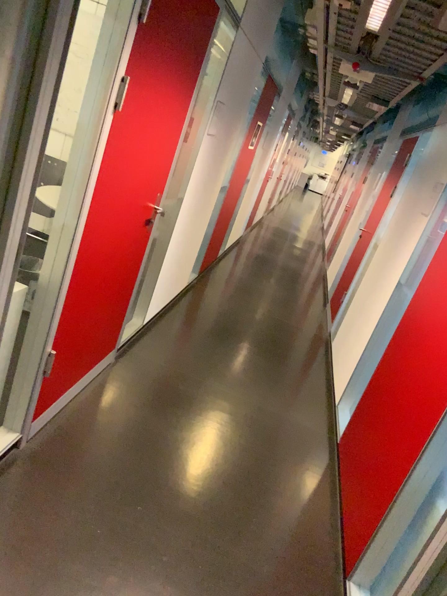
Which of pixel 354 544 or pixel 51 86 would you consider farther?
pixel 354 544

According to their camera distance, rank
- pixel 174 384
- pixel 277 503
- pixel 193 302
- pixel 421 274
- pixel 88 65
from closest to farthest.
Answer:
pixel 88 65 < pixel 277 503 < pixel 421 274 < pixel 174 384 < pixel 193 302

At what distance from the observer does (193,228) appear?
4188mm

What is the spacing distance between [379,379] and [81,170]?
180cm

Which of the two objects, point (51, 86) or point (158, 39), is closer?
point (51, 86)

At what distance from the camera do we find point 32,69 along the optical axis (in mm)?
1127

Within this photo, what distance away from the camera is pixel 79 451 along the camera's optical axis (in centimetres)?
228

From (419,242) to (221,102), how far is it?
1.63 m

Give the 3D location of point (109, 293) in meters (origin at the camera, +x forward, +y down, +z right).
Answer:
(2.66, 0.01, -0.61)

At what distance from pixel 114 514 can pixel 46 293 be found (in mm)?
937

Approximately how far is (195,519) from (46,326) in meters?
1.05

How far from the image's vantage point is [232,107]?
376 centimetres

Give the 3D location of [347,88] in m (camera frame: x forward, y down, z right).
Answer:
(4.21, -1.73, 1.06)

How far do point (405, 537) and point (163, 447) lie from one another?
1.21 metres

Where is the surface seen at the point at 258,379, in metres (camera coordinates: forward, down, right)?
(3.64, 0.65, 0.26)

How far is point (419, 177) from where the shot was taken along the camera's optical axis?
394cm

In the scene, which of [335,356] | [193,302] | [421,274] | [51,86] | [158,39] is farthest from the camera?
[193,302]

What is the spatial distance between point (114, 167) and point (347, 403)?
1982 millimetres

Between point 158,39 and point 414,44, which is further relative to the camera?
point 414,44

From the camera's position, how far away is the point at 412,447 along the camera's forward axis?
189cm

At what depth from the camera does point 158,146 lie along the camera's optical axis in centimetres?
244

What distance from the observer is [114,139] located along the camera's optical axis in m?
1.90

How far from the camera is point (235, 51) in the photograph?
10.4ft
